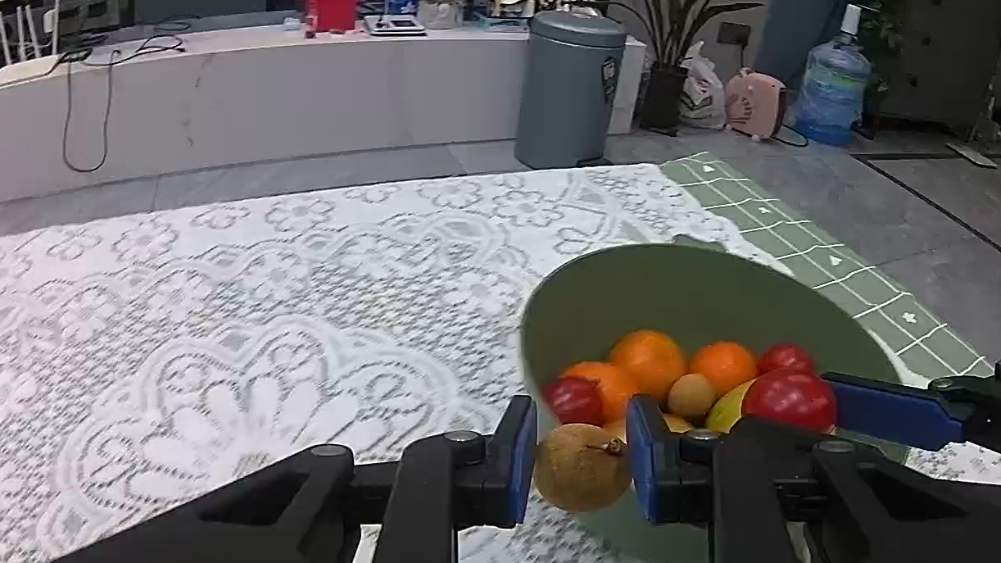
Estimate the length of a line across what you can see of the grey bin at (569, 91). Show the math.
Real span ≈ 24.7 cm
Edges: (522, 84), (616, 96)
Span in pixels = √((616 - 522)² + (96 - 84)²) = 95 px
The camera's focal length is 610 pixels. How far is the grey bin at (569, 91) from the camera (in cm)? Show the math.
Depth = focal length × real span / span in pixels = 610 × 24.7 / 95 = 158.6 cm
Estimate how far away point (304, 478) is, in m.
0.09
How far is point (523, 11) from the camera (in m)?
1.68
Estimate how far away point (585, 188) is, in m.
0.59
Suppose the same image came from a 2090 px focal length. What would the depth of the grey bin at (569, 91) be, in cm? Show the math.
Depth = focal length × real span / span in pixels = 2090 × 24.7 / 95 = 543.4 cm
